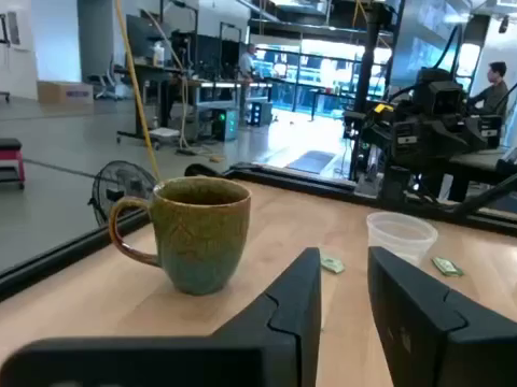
Input: Tell me if the mug would slide into a 30 cm opening without touching the sides. Yes or no?
Output: yes
